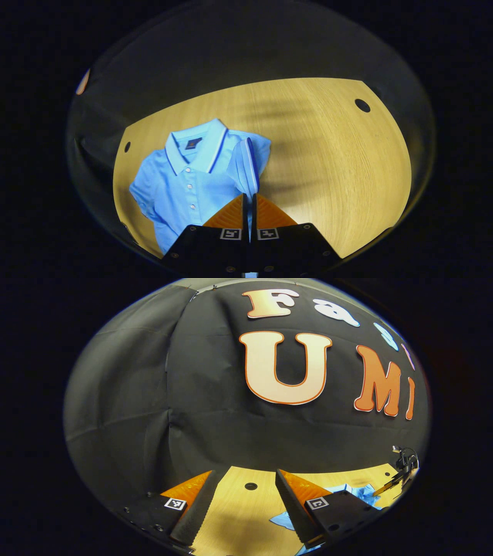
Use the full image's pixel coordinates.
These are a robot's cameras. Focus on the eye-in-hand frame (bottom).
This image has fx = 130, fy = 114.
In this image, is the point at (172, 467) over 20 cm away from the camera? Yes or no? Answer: yes
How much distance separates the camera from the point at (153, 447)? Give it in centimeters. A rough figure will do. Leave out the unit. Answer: 38
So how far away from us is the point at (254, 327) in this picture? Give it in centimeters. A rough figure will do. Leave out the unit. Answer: 35
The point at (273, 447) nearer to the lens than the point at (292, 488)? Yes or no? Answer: no
